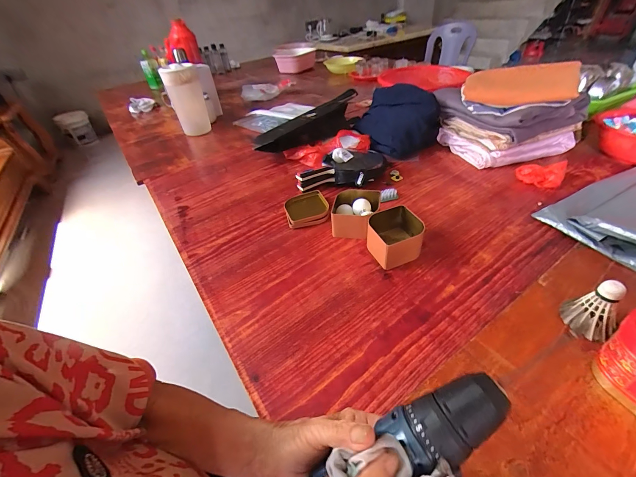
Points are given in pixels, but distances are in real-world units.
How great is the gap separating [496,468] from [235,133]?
117.9 centimetres

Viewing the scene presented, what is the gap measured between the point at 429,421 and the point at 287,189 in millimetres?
672

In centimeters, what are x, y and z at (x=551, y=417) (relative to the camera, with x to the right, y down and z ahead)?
(28.0, 21.4, 35.3)

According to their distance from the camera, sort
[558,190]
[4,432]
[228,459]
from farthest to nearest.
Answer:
1. [558,190]
2. [228,459]
3. [4,432]

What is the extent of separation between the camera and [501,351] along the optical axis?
1.363 feet

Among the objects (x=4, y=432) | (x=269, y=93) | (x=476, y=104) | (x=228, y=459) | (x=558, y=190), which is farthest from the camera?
(x=269, y=93)

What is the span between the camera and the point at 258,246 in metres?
0.640

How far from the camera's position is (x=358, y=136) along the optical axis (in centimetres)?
92.5

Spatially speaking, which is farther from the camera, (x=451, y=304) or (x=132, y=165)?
(x=132, y=165)

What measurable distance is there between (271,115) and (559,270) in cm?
97.8

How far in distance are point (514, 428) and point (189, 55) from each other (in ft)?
6.204

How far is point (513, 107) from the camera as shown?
2.493 feet

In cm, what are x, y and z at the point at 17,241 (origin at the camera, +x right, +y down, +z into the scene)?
(-161.3, 1.7, 158.3)

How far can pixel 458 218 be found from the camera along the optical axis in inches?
25.70

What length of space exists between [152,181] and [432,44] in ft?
7.955

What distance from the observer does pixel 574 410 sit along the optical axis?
357 mm

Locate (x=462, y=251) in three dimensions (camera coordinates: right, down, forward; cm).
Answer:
(28.3, 2.6, 57.8)

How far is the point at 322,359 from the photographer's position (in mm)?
439

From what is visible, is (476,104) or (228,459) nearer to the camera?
(228,459)

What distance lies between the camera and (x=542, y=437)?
13.36 inches

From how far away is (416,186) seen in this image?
2.532ft

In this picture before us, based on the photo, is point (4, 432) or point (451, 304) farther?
point (451, 304)

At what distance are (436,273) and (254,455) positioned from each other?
1.346 ft
